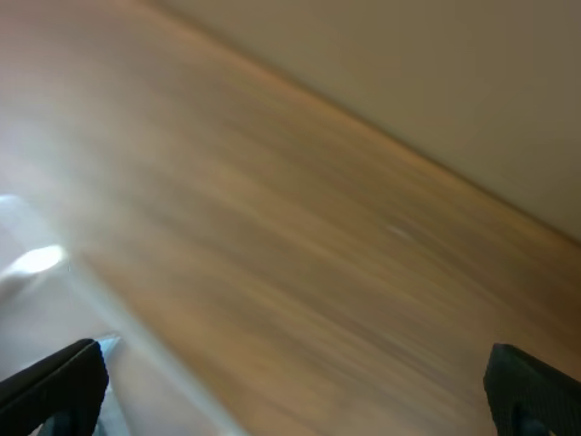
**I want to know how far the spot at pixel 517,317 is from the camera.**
Approximately 0.452 m.

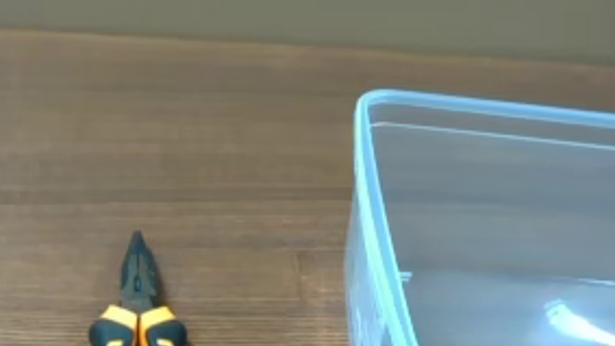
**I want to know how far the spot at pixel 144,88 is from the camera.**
Approximately 0.525 m.

